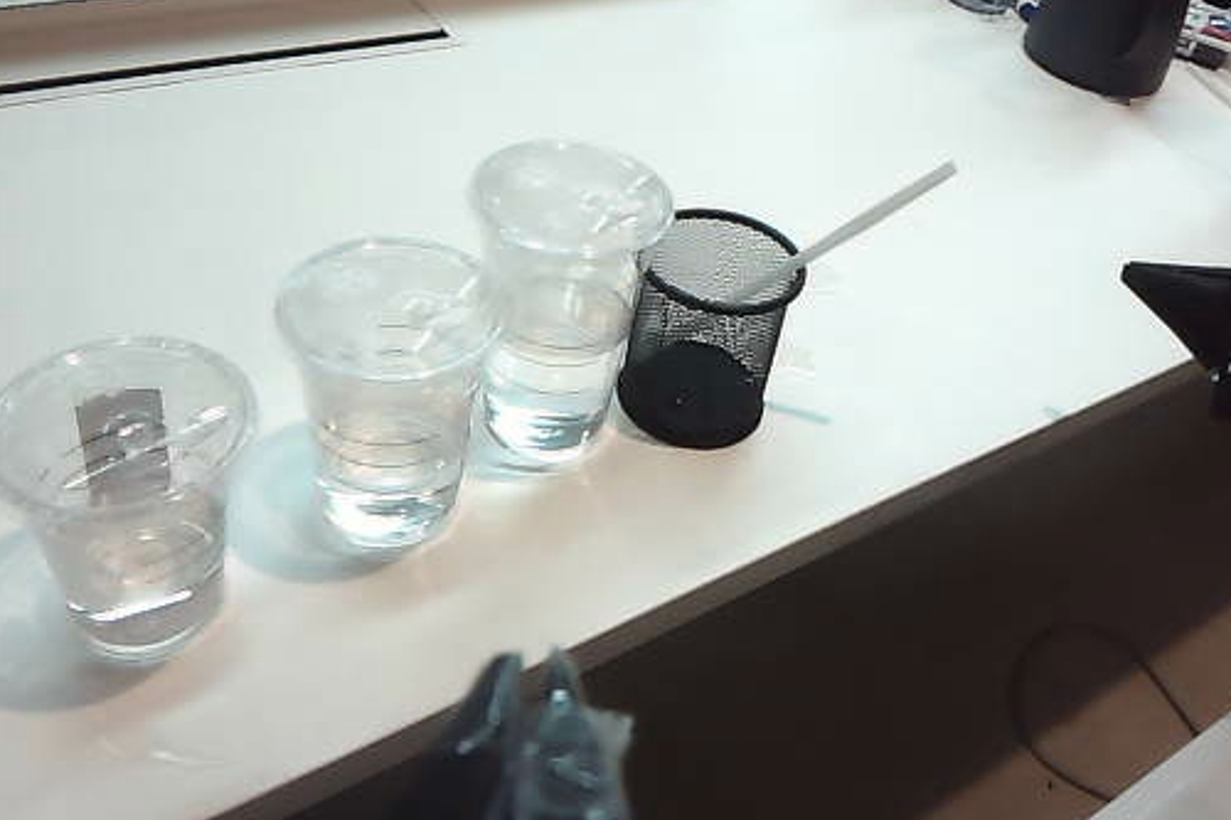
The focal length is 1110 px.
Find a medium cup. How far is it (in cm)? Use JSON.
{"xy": [112, 444], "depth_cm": 42.3}
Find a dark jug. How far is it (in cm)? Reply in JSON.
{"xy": [1114, 8], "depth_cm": 102.5}
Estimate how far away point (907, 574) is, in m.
1.514
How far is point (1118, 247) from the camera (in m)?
0.842
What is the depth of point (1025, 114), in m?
1.007
